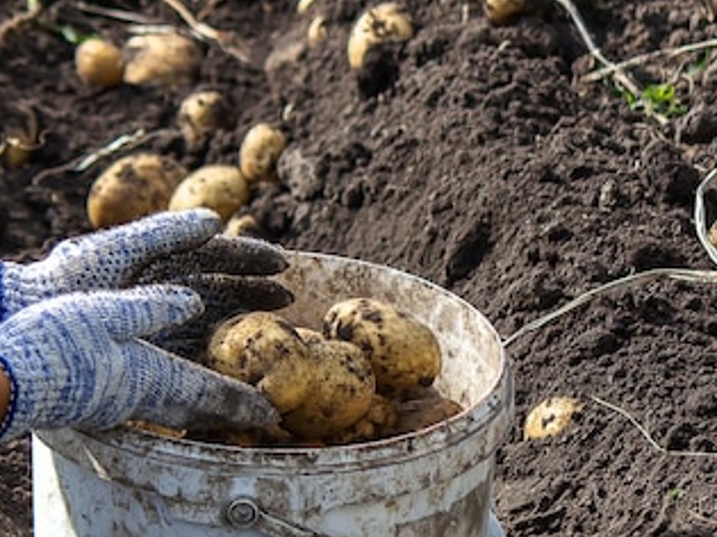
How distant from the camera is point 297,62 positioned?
4.44 m

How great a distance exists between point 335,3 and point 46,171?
832 mm

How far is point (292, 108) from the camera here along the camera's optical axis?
428cm

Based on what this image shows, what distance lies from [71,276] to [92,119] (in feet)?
6.47

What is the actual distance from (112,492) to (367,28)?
6.41 feet

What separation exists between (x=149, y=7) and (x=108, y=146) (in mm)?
694

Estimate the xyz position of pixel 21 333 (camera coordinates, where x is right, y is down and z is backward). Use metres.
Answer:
(-0.44, 0.09, -2.32)

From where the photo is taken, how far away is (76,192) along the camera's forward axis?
4322 mm

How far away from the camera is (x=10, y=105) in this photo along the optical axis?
176 inches

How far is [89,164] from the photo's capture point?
4.35m

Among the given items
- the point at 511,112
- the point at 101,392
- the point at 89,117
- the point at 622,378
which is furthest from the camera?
the point at 89,117

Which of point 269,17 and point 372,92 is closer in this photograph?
point 372,92

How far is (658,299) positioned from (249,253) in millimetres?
875

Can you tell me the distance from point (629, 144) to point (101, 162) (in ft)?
4.60

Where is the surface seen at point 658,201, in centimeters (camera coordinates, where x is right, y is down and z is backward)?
(59, -13, -348)

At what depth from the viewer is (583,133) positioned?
12.0ft

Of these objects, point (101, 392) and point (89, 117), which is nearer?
point (101, 392)

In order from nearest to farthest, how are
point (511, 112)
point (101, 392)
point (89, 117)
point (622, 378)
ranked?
1. point (101, 392)
2. point (622, 378)
3. point (511, 112)
4. point (89, 117)

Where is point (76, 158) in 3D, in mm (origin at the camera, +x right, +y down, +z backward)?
(-705, -276, -4417)

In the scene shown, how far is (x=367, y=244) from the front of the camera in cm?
374

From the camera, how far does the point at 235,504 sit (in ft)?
7.50

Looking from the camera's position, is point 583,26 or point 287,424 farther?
point 583,26

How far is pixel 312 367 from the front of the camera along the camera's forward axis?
2.49 m
